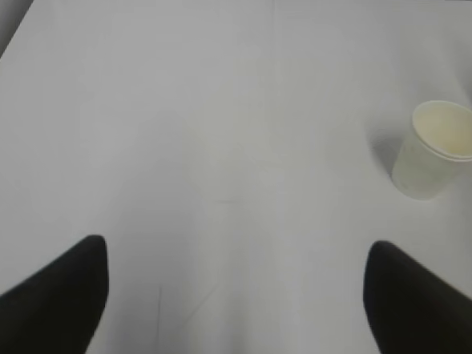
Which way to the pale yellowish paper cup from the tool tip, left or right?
right
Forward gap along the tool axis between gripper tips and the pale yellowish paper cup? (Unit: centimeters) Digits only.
28.3
